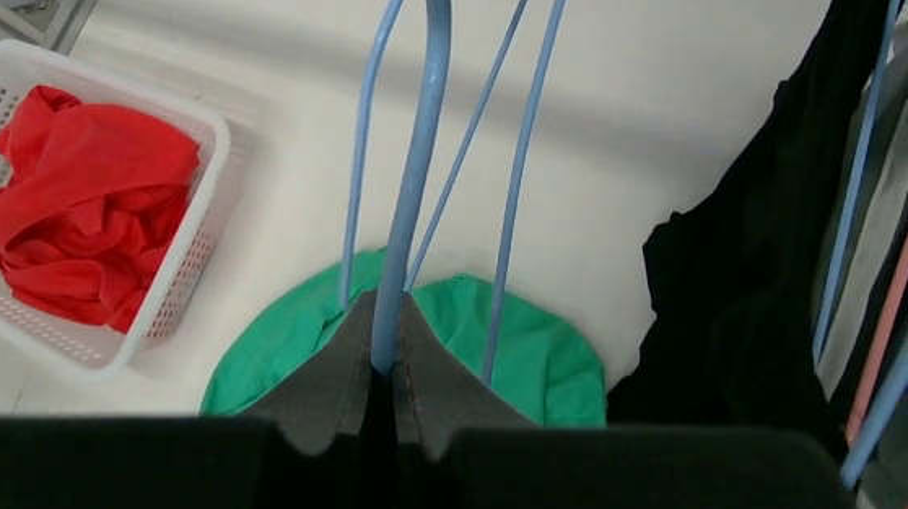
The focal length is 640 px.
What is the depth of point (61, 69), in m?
0.647
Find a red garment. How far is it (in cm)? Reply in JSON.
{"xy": [82, 226], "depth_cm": 60.4}
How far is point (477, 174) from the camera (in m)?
0.603
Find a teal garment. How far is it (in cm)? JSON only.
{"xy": [547, 373], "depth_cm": 50.6}
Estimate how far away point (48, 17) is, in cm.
76.6
